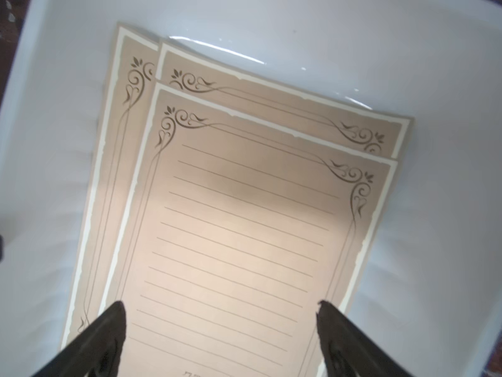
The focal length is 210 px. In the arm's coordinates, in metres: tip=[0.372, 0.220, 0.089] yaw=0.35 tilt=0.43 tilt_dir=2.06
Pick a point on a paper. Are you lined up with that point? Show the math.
Paper: at (372, 132)
Where the gripper would land: (227, 254)
Offset right in the image ≈ 0.103 m
Offset up in the image ≈ 0.088 m
Image right, in the arm's axes = (cos(yaw), sin(yaw)) = (cos(0.35), sin(0.35)) = (0.939, 0.343)
Image up, in the arm's axes = (-sin(yaw), cos(yaw)) = (-0.343, 0.939)
Move = offset right × image right + offset up × image up = 0.103 × (0.939, 0.343) + 0.088 × (-0.343, 0.939) = (0.067, 0.118) m
Goal = tip + move = (0.372, 0.220) + (0.067, 0.118) = (0.439, 0.338) m
Distance to move = √(0.067² + 0.118²) = 0.136 m
Lined up (within 0.02 m)? 0.136 ≥ 0.02, so no
